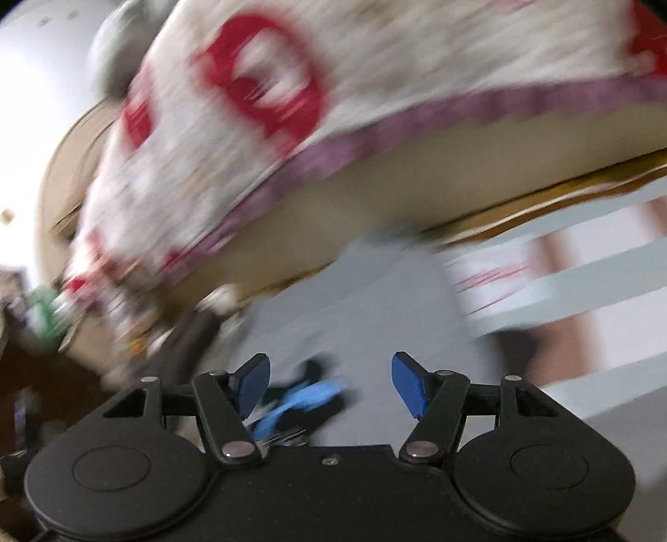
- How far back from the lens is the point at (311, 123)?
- Looks like 356 millimetres.
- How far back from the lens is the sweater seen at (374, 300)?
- Looks like 463 millimetres.
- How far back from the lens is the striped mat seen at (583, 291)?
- Looks like 254 millimetres.
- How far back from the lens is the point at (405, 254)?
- Looks like 480 millimetres.
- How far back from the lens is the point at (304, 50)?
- Looks like 280 millimetres.
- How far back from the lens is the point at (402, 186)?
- Looks like 438 millimetres.
